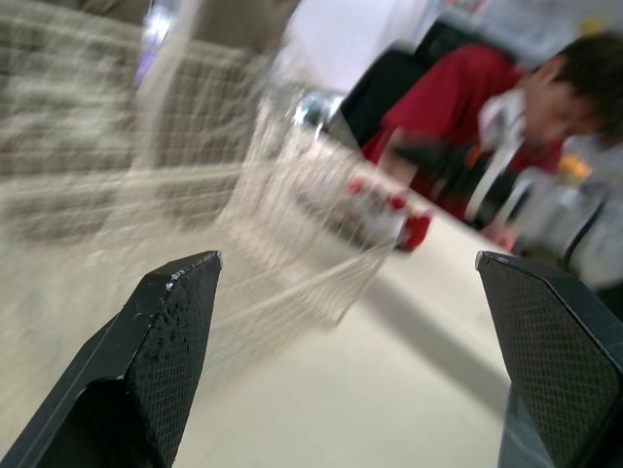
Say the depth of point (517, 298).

82 millimetres

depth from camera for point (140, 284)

73 millimetres

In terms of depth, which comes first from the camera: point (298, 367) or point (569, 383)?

point (569, 383)

